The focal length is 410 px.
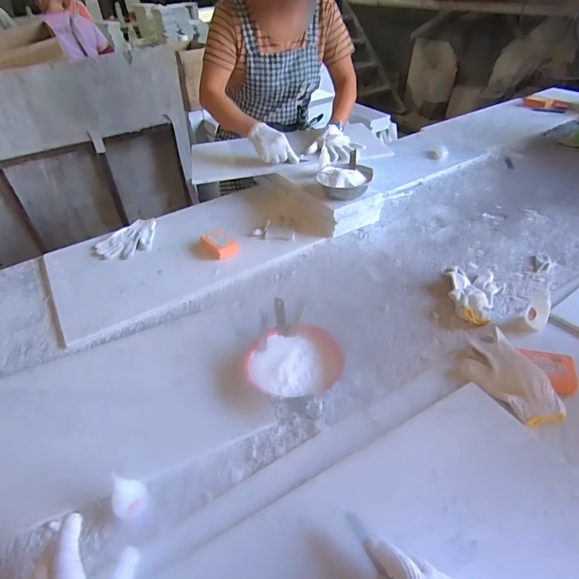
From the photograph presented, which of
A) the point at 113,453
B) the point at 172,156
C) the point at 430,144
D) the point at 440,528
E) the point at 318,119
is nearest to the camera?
the point at 440,528

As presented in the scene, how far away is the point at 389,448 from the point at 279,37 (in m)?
1.174

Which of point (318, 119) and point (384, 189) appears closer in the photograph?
point (384, 189)

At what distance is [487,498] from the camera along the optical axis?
1.732 feet

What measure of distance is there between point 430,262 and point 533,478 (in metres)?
0.509

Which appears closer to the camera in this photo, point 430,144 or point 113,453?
point 113,453

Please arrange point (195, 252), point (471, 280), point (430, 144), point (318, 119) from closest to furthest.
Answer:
point (471, 280)
point (195, 252)
point (430, 144)
point (318, 119)

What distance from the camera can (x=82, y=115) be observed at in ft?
5.296

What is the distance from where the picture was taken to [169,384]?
2.343ft

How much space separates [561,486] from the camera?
1.744 ft

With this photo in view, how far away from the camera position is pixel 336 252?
1011 millimetres

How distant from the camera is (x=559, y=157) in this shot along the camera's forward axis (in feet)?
4.358

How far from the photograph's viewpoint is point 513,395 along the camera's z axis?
0.627 metres

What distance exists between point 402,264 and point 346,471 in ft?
1.716

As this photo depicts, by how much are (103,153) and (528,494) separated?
1.804 m

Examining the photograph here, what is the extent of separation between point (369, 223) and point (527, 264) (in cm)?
38.0

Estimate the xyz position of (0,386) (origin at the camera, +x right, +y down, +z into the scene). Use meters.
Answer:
(-0.531, 0.178, 0.749)

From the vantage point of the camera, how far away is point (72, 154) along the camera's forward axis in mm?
1694

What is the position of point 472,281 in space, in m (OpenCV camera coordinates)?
(0.392, -0.017, 0.874)

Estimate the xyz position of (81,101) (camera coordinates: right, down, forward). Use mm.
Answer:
(-802, -727, 1574)

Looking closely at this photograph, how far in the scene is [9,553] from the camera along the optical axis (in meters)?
0.539

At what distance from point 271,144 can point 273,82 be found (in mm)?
300

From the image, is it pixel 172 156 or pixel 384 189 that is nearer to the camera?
pixel 384 189
